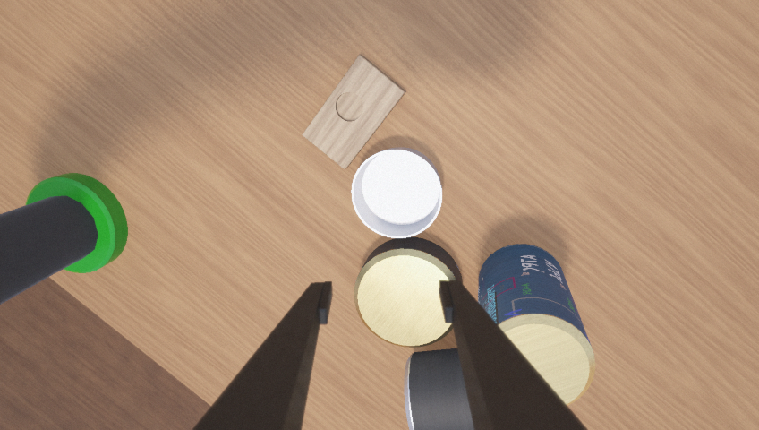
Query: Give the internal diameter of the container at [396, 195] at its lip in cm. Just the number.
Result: 6
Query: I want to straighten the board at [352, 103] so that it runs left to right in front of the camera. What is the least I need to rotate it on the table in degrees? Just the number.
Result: 52
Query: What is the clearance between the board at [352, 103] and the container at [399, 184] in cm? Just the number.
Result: 1
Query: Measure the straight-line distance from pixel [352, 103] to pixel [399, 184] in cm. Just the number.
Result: 7
